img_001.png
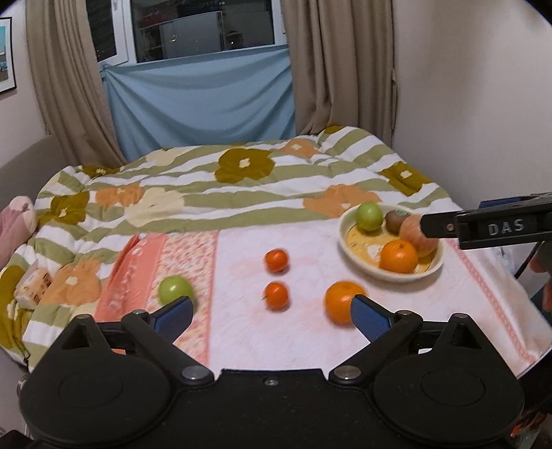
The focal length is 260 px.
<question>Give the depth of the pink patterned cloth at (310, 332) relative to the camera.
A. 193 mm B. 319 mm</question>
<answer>B</answer>
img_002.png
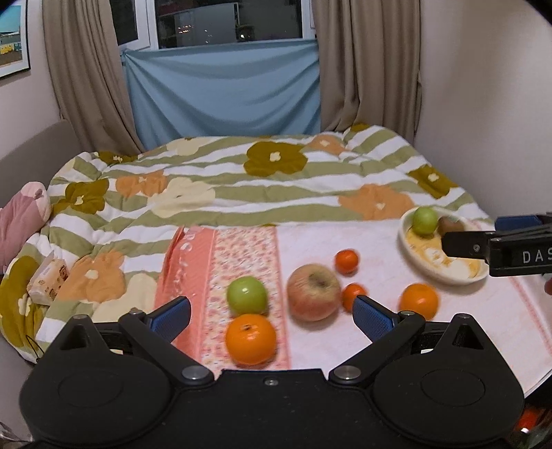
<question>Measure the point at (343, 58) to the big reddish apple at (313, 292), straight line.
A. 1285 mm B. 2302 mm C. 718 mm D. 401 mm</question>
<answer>A</answer>
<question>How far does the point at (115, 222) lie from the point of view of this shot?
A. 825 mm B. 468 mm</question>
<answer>A</answer>
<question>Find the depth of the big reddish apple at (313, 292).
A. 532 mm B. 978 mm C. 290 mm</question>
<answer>C</answer>
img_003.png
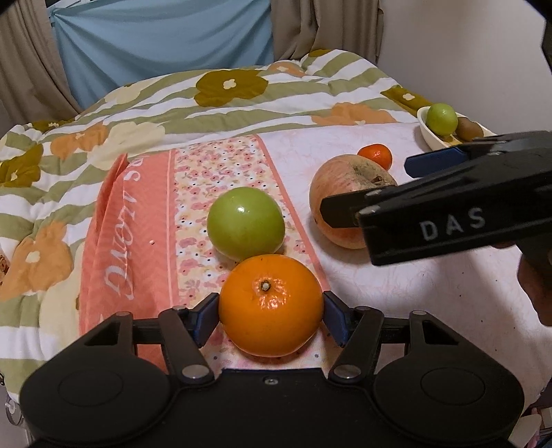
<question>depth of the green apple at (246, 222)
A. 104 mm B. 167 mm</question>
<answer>B</answer>
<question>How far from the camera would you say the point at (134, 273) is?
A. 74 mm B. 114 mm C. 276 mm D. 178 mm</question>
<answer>D</answer>
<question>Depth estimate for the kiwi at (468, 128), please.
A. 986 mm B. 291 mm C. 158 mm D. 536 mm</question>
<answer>B</answer>
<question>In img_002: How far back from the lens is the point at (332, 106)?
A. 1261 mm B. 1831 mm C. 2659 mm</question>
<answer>A</answer>
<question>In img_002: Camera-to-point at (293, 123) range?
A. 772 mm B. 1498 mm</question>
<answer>B</answer>
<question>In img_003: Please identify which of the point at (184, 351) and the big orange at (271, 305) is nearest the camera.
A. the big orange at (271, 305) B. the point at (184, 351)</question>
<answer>B</answer>
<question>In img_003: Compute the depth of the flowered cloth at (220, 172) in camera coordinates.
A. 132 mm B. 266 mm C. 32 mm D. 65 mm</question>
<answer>B</answer>
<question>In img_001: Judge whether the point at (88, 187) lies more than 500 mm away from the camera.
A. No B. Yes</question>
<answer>B</answer>
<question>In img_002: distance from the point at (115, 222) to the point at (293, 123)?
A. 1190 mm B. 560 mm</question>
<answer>A</answer>
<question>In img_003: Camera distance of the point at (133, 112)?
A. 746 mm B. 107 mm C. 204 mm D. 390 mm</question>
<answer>A</answer>
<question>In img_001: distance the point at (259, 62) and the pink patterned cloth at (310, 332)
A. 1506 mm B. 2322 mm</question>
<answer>A</answer>
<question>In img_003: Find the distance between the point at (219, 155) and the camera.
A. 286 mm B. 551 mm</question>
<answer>A</answer>
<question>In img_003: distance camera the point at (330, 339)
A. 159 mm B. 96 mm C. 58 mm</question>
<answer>A</answer>
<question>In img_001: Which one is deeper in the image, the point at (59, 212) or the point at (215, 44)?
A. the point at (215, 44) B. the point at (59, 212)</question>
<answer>A</answer>
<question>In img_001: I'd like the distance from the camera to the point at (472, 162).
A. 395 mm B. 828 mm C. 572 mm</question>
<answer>B</answer>
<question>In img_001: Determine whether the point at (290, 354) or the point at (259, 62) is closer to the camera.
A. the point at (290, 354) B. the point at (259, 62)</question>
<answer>A</answer>
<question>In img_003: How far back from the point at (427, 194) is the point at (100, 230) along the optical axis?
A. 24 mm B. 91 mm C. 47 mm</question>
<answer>B</answer>
